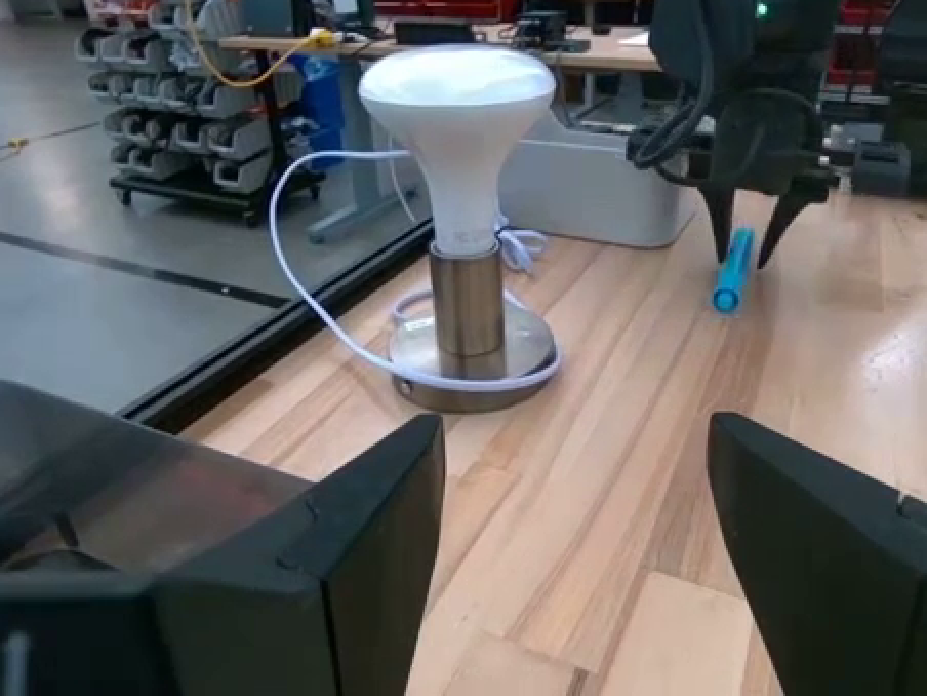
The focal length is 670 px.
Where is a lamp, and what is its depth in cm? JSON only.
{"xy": [460, 97], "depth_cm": 29.2}
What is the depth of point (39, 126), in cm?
433.5
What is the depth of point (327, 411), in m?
0.37
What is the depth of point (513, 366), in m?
0.39
